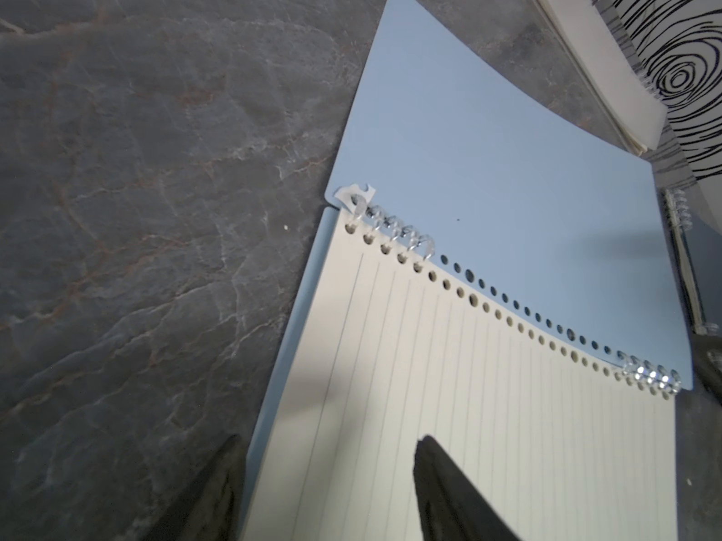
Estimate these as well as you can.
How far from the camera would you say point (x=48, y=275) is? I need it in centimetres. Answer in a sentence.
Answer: Seen from the camera, point (x=48, y=275) lies at a depth of 8.0 centimetres.
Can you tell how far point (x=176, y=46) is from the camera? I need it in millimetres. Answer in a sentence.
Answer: The distance between the lens and point (x=176, y=46) is 118 millimetres.
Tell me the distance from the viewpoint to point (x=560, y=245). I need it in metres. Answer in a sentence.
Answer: The depth of point (x=560, y=245) is 0.229 metres.
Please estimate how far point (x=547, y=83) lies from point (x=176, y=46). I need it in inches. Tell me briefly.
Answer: Straight-line distance, point (x=547, y=83) to point (x=176, y=46): 12.3 inches.
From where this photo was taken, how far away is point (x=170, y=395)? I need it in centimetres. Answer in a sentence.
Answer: Point (x=170, y=395) sits 8.9 centimetres from the camera.
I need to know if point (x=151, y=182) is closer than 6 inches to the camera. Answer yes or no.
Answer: yes
